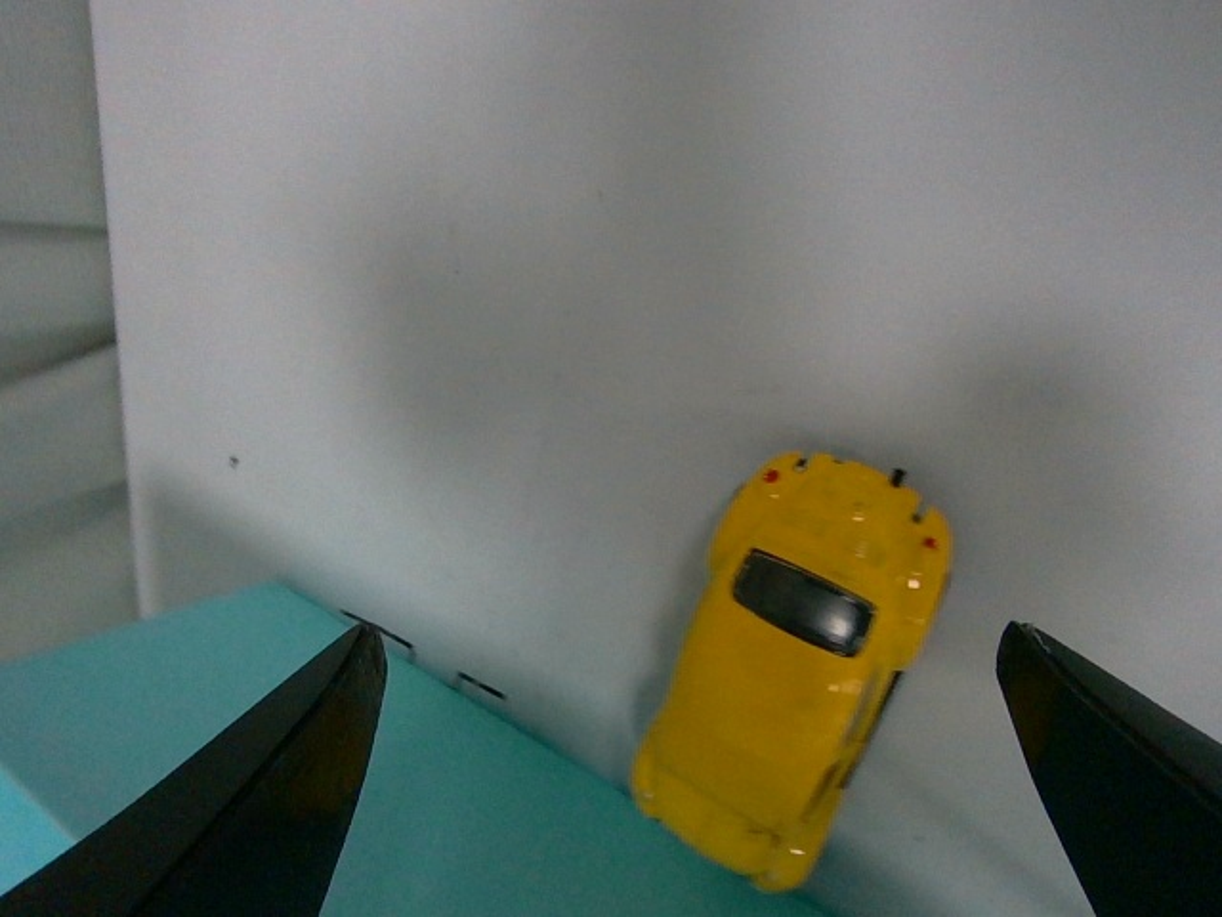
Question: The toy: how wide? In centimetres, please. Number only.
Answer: 4.0

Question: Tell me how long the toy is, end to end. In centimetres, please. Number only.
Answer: 8.9

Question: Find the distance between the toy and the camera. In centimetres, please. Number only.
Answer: 14.2

